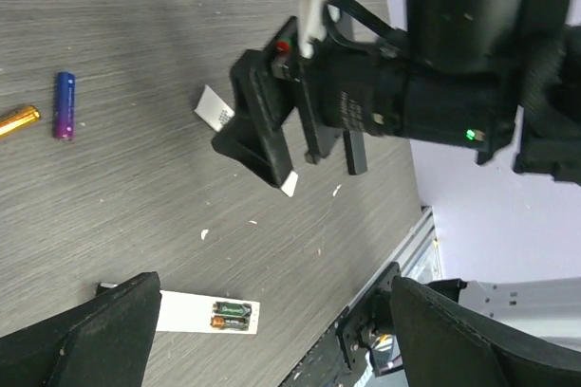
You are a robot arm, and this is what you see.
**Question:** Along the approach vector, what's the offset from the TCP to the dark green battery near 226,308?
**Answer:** 9.2 cm.

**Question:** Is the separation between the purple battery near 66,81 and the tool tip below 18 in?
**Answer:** Yes.

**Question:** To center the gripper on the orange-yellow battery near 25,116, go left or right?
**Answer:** Left.

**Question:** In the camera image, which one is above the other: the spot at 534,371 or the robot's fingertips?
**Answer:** The robot's fingertips.

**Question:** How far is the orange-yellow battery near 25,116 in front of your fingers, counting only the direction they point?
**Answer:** 12.5 cm.

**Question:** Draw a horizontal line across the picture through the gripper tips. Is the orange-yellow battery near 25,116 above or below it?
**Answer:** Above.

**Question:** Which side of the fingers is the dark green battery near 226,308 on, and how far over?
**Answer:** 4.3 cm to the left.

